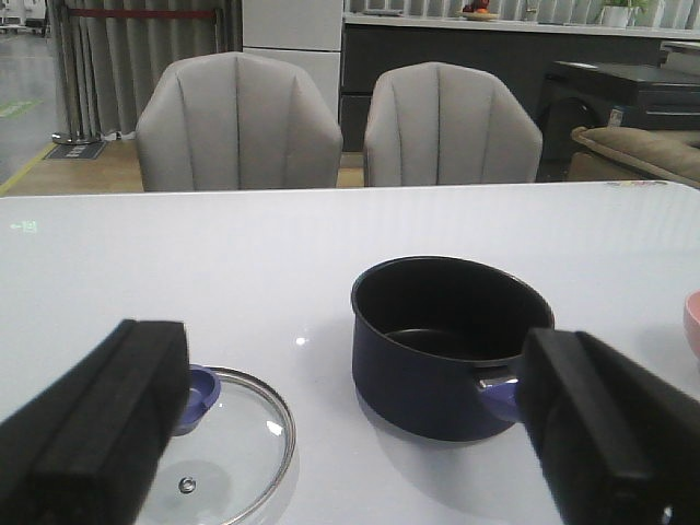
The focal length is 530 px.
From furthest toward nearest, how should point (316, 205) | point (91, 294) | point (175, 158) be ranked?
point (175, 158), point (316, 205), point (91, 294)

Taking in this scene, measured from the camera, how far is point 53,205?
2.710ft

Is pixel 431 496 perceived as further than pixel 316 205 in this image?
No

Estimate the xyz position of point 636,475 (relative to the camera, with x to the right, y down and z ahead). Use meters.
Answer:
(0.038, 0.031, 0.072)

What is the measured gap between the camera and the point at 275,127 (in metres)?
1.353

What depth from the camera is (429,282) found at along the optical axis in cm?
53.5

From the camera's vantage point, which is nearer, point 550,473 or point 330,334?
point 550,473

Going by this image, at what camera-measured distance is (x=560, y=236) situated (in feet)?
2.716

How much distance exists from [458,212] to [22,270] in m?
0.629

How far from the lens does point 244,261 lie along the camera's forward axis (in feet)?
2.284

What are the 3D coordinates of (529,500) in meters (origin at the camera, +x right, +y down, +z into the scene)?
(0.128, 0.187, 0.387)

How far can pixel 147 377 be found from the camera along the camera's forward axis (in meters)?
0.087

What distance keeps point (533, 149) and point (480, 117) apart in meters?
0.162

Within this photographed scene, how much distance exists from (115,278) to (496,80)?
1.144 meters

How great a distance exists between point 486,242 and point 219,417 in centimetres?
48.6

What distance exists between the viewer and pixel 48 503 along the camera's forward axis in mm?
69

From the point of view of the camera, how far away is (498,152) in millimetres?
1429

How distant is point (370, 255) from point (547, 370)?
0.641 metres

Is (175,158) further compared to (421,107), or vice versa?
(421,107)

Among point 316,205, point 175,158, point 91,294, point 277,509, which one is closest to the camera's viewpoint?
point 277,509

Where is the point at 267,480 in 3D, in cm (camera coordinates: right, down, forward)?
(-6.1, 17.6, 39.2)

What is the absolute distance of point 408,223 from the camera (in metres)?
0.840

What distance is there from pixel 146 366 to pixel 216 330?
0.484m
